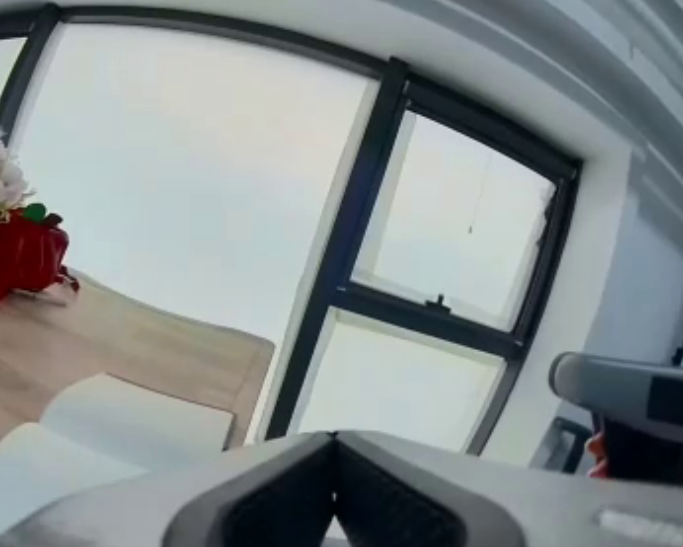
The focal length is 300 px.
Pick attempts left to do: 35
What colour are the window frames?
The window frames are dark grey, almost black.
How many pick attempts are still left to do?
35 pick attempts
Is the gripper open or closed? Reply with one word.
Closed
the depth at the notebook at pixel column 89, row 447 in inches?
9.0
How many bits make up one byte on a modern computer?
Eight bits
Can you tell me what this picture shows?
A tilted view past a gripper's dark fingertips shows an open book with blank pages on a wooden table, a red vase-like object with flowers, and large dark-framed windows behind.
